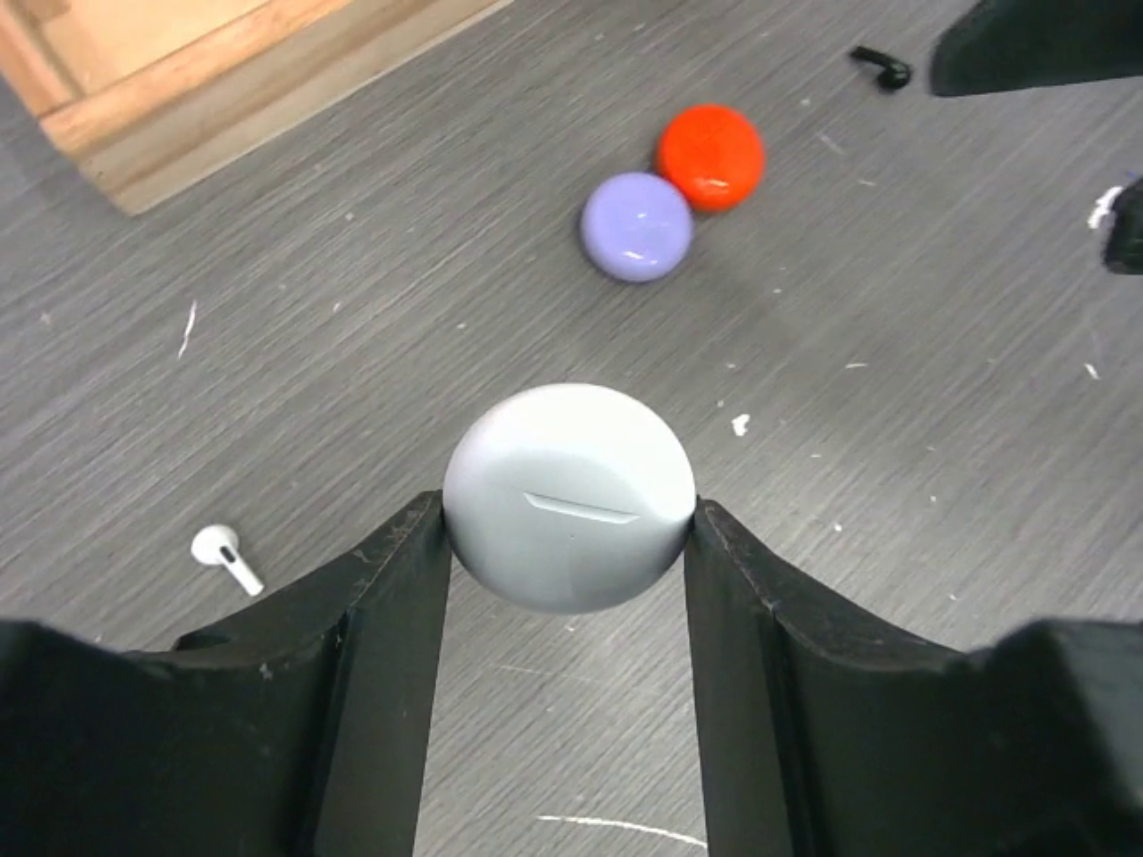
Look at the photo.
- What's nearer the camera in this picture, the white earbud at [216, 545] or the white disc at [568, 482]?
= white disc
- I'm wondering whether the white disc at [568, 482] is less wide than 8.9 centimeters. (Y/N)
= Y
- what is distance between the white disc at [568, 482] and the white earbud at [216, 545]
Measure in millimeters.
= 204
